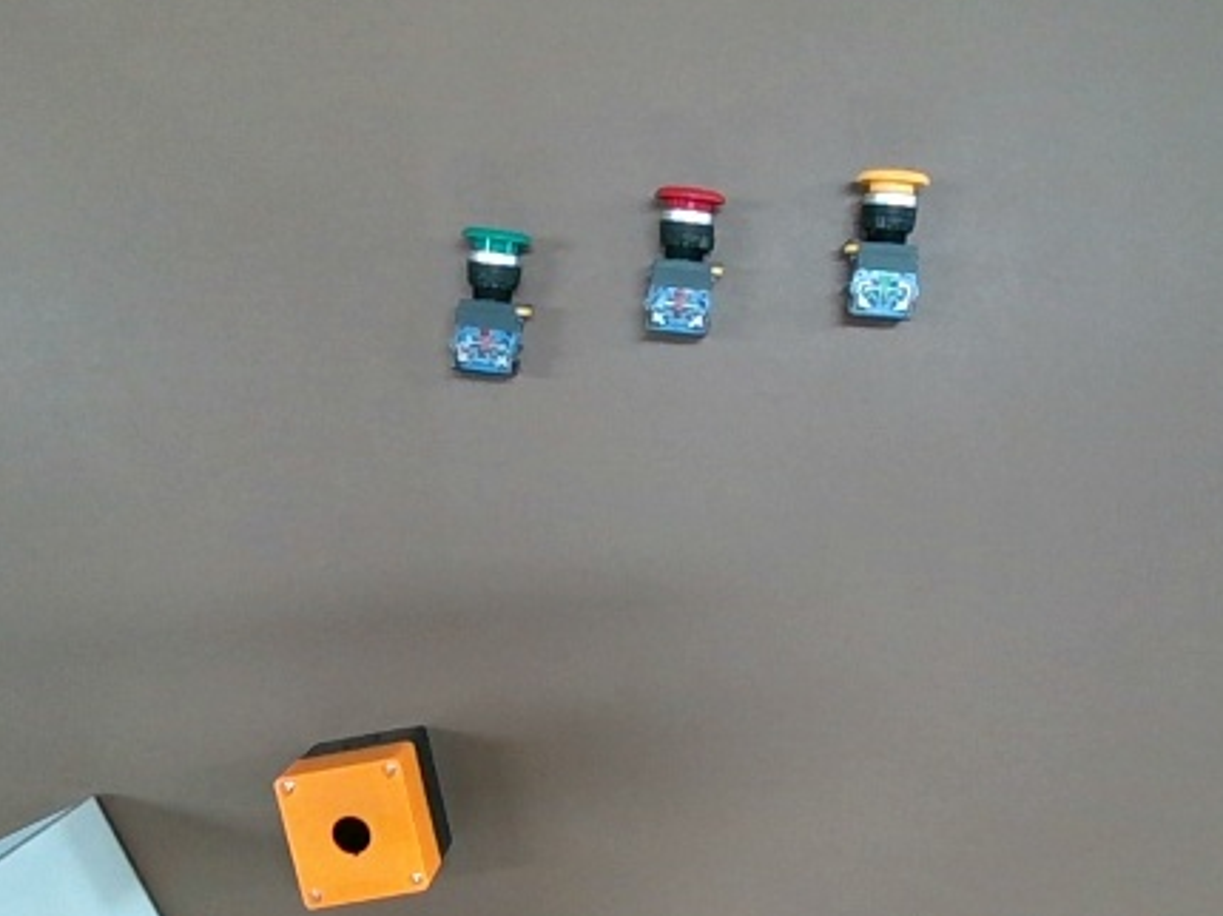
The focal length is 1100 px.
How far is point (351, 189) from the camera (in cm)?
61.6
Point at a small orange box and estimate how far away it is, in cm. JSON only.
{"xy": [365, 826], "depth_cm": 61.5}
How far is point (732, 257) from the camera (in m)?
0.62
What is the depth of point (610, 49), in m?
0.60
